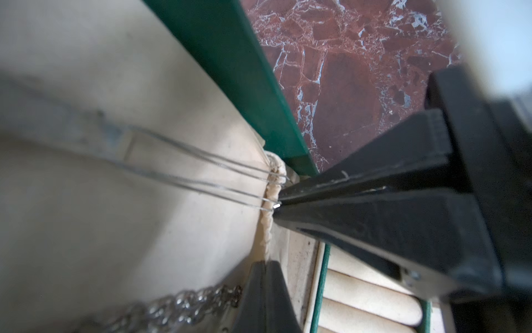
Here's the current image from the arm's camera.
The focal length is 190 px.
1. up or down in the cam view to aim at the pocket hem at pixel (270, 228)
up
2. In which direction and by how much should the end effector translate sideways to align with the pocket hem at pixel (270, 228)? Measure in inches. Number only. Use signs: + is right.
0.1
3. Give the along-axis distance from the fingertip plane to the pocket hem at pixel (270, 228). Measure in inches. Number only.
0.4
